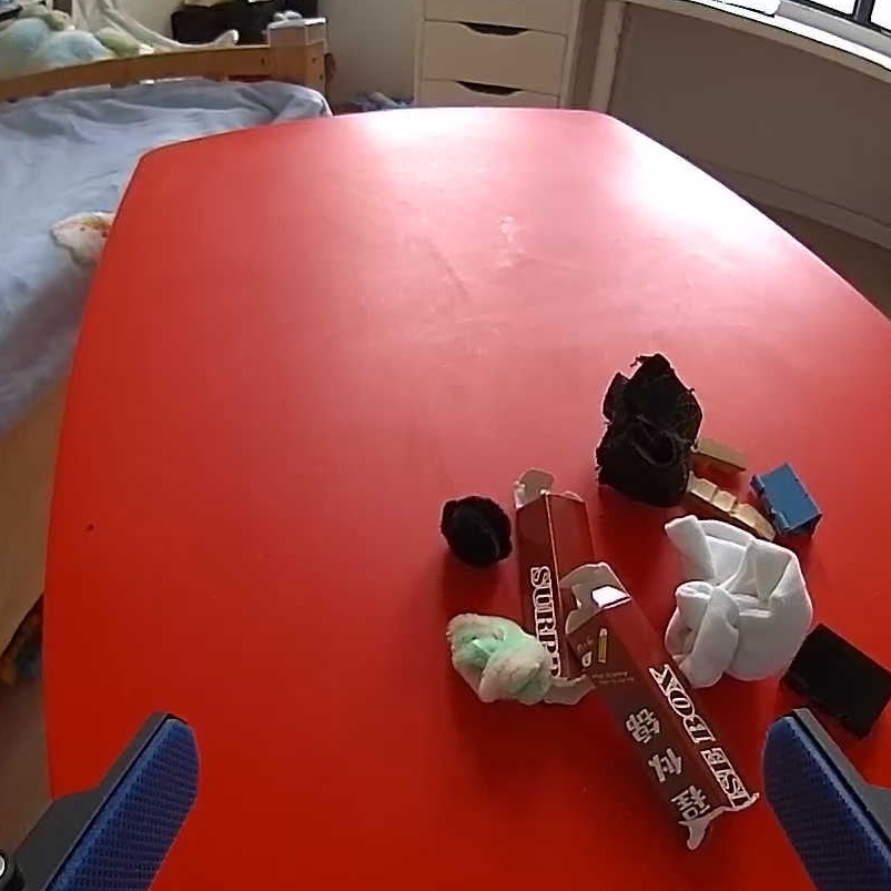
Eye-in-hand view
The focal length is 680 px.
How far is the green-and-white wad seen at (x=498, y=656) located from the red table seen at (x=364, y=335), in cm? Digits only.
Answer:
20.6
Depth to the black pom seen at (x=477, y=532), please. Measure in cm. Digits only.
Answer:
23.5
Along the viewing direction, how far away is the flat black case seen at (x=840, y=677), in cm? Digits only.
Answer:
21.7
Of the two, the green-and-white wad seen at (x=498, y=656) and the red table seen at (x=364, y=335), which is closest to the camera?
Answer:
green-and-white wad
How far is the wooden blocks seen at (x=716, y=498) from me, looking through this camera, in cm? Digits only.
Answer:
27.9
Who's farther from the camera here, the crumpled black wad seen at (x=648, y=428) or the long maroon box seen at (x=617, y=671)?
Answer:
crumpled black wad
